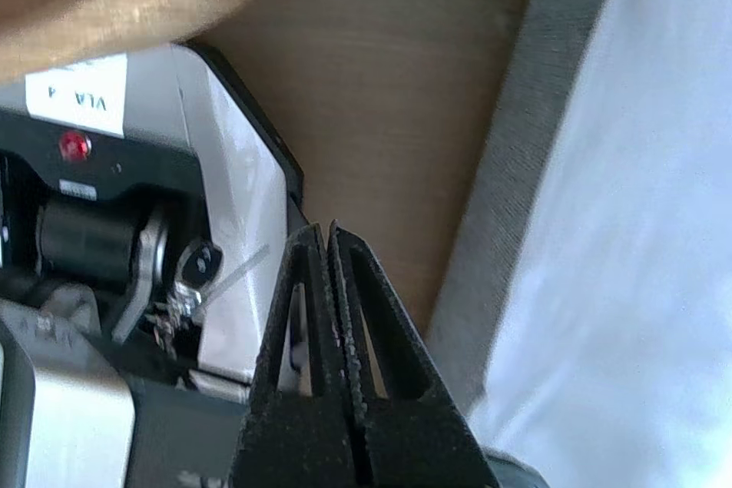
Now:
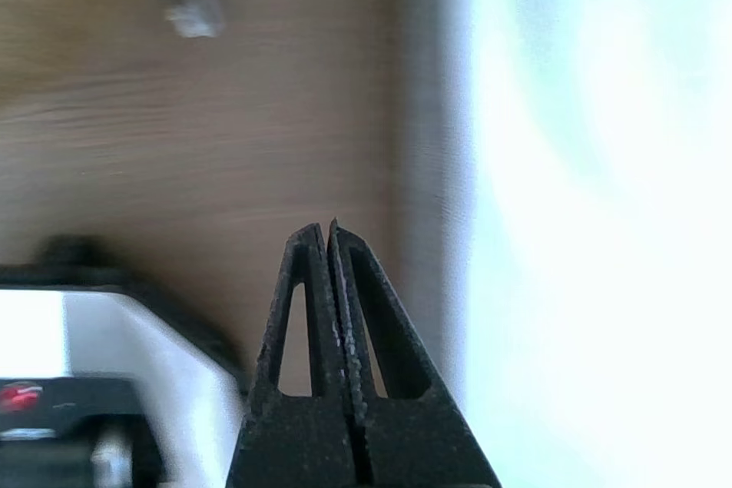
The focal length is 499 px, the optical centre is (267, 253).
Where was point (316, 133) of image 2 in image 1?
out of view
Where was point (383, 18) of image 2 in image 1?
out of view
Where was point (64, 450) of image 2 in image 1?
[111, 225]
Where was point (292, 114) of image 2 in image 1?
out of view
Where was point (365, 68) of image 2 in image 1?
out of view
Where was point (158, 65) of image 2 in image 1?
out of view
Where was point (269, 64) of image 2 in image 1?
out of view
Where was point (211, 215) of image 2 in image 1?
[300, 29]
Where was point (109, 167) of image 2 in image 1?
out of view
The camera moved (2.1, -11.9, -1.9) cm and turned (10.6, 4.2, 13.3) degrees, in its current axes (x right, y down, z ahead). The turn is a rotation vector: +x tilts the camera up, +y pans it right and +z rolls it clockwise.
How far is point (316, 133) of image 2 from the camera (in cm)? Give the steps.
Same point in image 1: out of view, so can't triangulate
Depth by eye: about 71.2 cm
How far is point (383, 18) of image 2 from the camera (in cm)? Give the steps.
Same point in image 1: out of view, so can't triangulate
Depth by eye: about 67.2 cm
